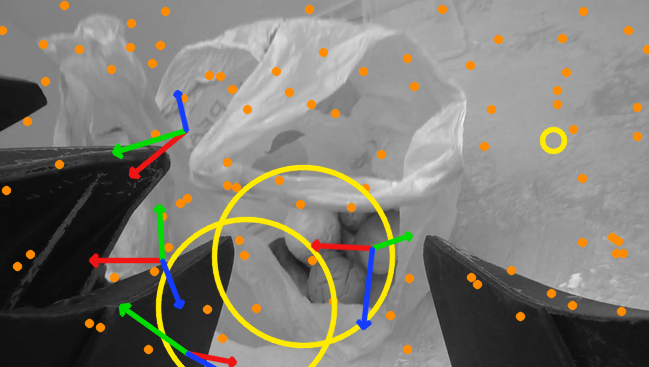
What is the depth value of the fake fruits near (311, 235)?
39.1 cm

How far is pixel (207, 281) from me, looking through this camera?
11.6 cm

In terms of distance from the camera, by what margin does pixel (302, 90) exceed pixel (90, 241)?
4.7 cm

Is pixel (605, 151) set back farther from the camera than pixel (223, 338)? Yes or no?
no

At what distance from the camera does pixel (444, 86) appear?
17.7 cm

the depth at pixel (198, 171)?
14.1 cm

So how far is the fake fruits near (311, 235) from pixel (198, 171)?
26.0 cm

